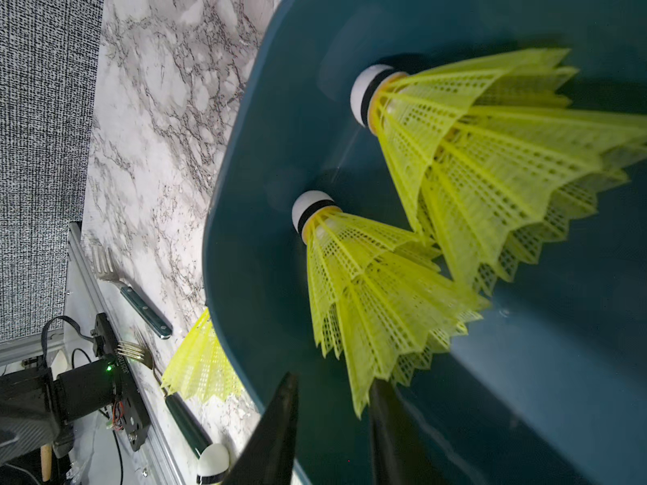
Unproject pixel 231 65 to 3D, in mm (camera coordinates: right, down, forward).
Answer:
(-74, -133, 217)

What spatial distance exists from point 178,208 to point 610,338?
325mm

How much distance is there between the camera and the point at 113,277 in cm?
40.0

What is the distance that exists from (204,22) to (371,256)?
25.7 centimetres

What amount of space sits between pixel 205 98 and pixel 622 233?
284mm

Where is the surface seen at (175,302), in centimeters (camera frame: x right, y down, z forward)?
(-16.4, 6.1, 30.8)

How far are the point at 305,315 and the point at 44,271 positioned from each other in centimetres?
71.2

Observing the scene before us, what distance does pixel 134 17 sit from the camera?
0.318 metres

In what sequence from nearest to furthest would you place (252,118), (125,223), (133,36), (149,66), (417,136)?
1. (417,136)
2. (252,118)
3. (149,66)
4. (133,36)
5. (125,223)

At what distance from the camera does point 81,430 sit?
619 millimetres

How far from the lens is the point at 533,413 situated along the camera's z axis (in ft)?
0.366

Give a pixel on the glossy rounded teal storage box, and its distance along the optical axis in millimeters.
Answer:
(582, 378), 101 millimeters

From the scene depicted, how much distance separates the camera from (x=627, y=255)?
0.296 feet

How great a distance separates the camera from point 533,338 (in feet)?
0.358

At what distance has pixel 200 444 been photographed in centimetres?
28.3

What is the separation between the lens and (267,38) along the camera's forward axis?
0.318 ft

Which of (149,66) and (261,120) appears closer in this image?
(261,120)
